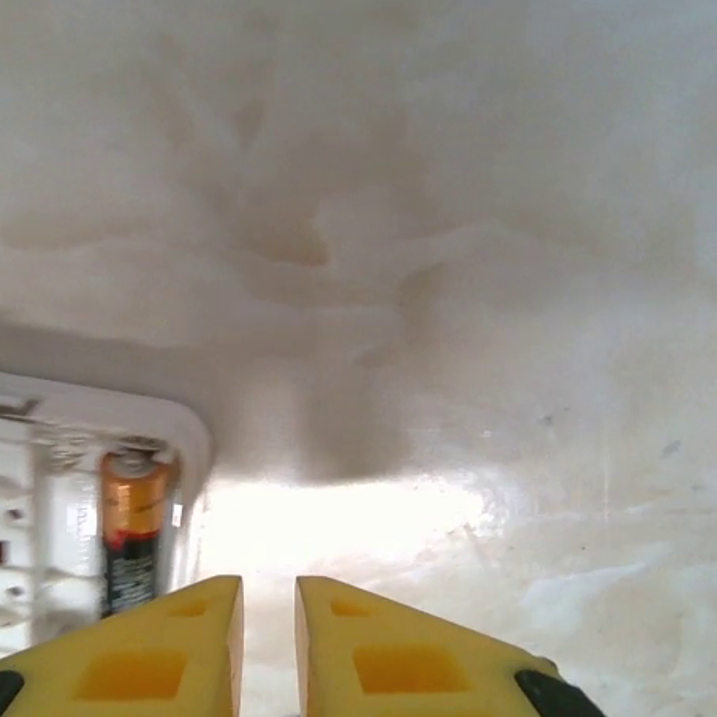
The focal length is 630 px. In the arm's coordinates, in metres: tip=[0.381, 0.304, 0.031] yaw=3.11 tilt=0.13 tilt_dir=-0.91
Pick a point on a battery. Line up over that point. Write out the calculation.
Battery: pixel (133, 481)
Going straight down, the gripper lands at: (278, 527)
Error right in the image: about -0.021 m
Error up in the image: about 0.017 m
Image right, in the arm's axes = (cos(yaw), sin(yaw)) = (cos(3.11), sin(3.11)) = (-1.000, 0.032)
Image up, in the arm's axes = (-sin(yaw), cos(yaw)) = (-0.032, -1.000)
Move = error right * image right + error up * image up = -0.021 * (-1.000, 0.032) + 0.017 * (-0.032, -1.000) = (0.020, -0.018) m
Target = tip + move = (0.381, 0.304) + (0.020, -0.018) = (0.401, 0.286) m
Length of the move = sqrt(0.020^2 + (-0.018)^2) = 0.027 m
Lined up before the move (within 0.02 m)? 0.027 >= 0.02, so no
